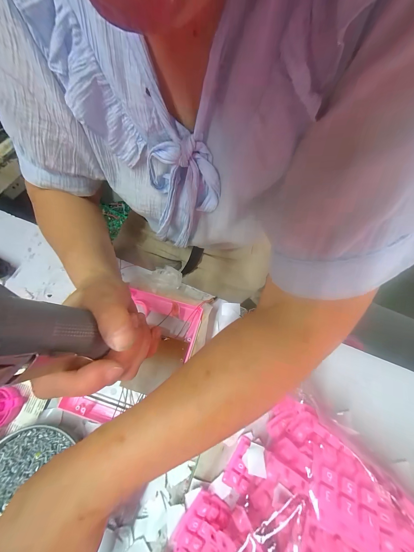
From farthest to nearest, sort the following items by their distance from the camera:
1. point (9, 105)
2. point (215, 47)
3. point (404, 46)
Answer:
1. point (9, 105)
2. point (215, 47)
3. point (404, 46)

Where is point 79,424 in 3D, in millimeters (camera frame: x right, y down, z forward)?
(-167, 195, 267)

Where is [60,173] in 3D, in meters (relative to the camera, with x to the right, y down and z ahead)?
(-0.191, -0.133, 0.264)

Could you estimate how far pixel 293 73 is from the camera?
12.1 centimetres

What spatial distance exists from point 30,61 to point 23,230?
12.07 inches

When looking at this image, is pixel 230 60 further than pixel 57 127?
No

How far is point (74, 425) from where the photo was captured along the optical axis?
0.873ft

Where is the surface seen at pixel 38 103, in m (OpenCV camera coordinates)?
(-0.169, -0.173, 0.204)

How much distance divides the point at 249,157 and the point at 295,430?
0.276m

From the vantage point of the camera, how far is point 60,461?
0.174m

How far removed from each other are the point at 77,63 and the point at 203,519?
1.447 feet

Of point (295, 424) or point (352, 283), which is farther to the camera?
point (295, 424)

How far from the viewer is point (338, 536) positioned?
159 mm

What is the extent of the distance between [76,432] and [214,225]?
1.049 feet

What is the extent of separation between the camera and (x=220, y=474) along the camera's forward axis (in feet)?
0.773

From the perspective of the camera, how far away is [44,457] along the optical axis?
0.816 feet

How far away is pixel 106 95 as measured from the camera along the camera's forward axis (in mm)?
186

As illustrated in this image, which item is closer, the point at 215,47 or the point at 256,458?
the point at 215,47

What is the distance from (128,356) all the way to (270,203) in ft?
0.563

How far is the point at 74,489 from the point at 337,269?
0.259m

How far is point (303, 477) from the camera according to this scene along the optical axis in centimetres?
18.9

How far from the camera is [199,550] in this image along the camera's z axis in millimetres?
206

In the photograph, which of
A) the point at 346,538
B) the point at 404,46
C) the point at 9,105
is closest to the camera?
the point at 404,46
